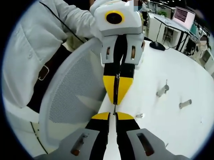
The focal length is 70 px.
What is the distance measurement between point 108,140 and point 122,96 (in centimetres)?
18.8

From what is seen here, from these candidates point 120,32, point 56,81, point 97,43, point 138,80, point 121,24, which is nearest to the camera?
point 121,24

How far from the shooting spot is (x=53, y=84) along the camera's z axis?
0.158 m

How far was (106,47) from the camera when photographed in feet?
0.399

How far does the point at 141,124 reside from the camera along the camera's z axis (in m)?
0.182

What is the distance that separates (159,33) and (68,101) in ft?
6.716

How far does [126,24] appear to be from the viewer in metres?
0.080

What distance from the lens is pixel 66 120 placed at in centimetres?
17.7

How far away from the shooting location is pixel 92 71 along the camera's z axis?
25.9cm

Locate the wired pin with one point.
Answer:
(166,82)

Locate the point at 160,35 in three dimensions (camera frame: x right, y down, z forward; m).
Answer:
(1.244, -1.131, 1.151)

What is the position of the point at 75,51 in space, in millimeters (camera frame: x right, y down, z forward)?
(-112, -95, 195)

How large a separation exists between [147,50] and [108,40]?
0.320m

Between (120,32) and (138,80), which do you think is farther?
(138,80)

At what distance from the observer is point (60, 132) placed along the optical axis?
14.7 centimetres

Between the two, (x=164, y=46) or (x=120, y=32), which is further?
(x=164, y=46)

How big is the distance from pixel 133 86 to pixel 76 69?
0.207 meters

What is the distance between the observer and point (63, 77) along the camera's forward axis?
7.20 inches
